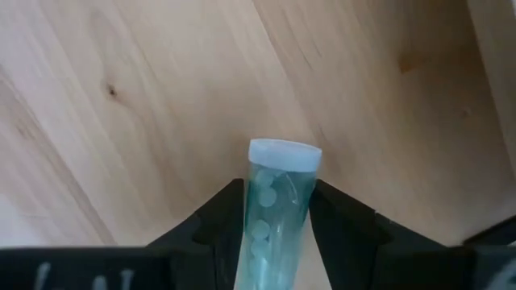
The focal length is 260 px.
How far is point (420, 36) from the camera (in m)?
0.110
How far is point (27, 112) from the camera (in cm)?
9.8
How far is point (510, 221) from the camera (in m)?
0.127
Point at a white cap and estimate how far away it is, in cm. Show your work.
Position in the image: (291, 156)
Opposite edges: (249, 150), (319, 161)
Span in pixels = √((319 - 249)² + (161 - 150)²) = 71 px
Actual span ≈ 2.4 cm
Distance = focal length · actual span / span in pixels = 260 · 2.4 / 71 = 8.8 cm
